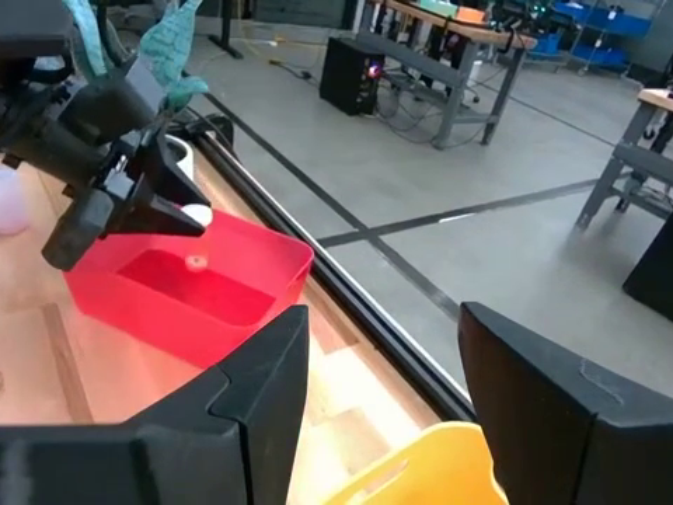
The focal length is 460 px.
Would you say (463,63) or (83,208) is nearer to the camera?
(83,208)

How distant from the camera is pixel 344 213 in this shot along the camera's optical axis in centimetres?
229.5

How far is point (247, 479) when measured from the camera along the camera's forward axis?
6.2cm

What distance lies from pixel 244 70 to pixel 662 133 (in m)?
3.23

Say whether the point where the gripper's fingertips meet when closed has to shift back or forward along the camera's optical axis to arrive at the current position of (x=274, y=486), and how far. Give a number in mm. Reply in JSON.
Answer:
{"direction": "back", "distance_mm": 34}

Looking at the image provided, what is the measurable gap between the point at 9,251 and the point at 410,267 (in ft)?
5.59

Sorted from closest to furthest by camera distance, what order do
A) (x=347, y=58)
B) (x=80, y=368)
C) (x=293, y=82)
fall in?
(x=80, y=368)
(x=347, y=58)
(x=293, y=82)

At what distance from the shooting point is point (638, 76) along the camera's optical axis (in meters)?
5.11

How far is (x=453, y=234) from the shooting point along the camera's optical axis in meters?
2.33

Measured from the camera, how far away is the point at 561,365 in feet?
0.24

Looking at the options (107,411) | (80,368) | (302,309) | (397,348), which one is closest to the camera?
(302,309)

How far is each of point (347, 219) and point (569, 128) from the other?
126.30 inches

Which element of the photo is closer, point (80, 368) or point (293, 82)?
point (80, 368)

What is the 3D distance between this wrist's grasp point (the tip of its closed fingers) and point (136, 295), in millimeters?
286

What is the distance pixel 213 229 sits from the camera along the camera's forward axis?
44.3 centimetres

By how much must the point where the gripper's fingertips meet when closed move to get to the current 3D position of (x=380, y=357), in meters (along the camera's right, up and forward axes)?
(0.026, -0.076, 0.306)

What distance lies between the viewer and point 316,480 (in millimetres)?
310

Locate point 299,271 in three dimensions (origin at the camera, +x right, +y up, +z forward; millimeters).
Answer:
(-31, -16, 386)

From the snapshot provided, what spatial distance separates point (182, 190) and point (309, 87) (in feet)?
12.76

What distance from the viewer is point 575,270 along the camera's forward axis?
2255 millimetres

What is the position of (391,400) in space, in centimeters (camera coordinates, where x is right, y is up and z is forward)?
(4.6, -12.2, 37.7)

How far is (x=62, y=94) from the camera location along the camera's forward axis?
323 millimetres

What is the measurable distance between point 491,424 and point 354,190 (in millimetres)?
2484

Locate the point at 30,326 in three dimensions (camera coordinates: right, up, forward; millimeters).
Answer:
(-245, -59, 372)

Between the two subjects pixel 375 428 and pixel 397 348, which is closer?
pixel 375 428

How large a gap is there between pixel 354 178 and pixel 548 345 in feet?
8.62

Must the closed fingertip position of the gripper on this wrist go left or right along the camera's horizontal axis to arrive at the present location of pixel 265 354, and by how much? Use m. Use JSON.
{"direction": "left", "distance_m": 0.026}
